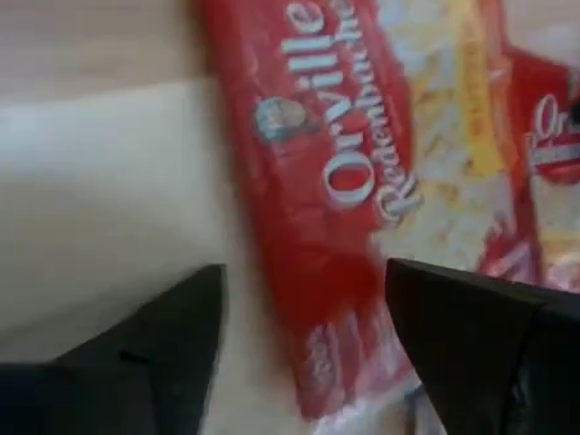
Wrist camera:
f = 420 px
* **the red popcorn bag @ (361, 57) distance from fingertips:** 2.6 inches
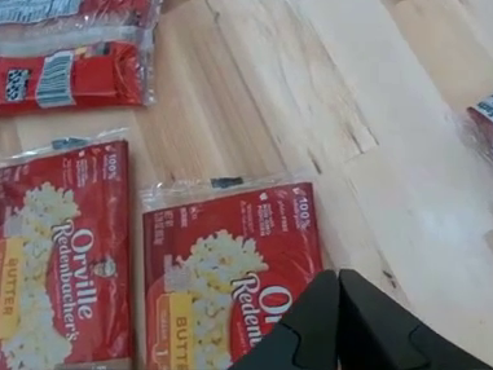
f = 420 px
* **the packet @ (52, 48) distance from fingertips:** 11.2 inches
